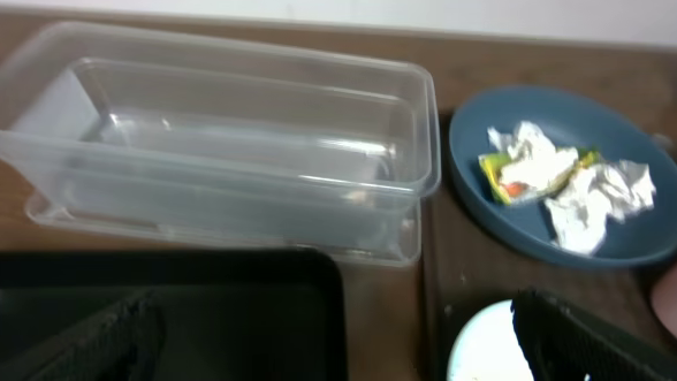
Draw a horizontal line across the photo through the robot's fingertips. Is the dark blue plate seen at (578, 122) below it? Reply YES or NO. NO
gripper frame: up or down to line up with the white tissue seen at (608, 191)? down
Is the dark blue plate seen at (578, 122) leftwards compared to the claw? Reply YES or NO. NO
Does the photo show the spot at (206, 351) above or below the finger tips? below
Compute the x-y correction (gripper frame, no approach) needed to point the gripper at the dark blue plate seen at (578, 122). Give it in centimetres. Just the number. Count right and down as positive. 24.9, 4.8
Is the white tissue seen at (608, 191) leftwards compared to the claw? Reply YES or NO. NO
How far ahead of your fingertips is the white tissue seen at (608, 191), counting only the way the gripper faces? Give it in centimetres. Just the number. 21.2
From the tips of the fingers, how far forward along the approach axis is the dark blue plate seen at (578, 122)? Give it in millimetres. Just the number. 298
